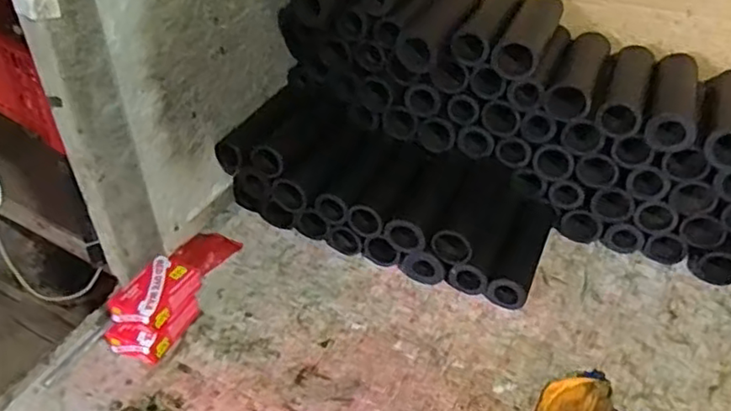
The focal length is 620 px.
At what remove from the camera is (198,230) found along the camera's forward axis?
88.8cm

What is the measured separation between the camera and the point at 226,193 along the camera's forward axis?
926 millimetres

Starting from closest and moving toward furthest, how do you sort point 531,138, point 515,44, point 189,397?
point 189,397, point 515,44, point 531,138

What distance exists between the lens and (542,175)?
857mm

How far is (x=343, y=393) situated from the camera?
689mm

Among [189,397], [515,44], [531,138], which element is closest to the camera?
[189,397]

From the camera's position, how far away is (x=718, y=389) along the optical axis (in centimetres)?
70.0

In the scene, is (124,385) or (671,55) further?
(671,55)

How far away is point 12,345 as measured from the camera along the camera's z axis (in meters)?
1.33

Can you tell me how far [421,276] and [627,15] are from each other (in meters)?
0.47

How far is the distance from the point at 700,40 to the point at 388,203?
48.4cm

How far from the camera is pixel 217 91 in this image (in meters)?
0.85

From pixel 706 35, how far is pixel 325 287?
619 millimetres

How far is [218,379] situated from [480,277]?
13.45 inches

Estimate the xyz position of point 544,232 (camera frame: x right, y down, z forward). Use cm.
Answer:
(25.0, 3.8, 86.3)

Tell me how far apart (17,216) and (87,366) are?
1.650 feet

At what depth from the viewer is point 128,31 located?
0.66 metres

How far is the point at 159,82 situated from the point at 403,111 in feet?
1.14

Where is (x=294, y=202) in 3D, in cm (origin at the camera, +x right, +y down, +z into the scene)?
(-10.0, -0.4, 87.3)

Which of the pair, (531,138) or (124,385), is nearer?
(124,385)

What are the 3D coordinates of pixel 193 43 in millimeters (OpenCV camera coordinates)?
(-216, -203, 772)

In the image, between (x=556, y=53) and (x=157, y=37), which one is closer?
(x=157, y=37)

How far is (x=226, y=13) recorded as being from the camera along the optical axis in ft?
2.67
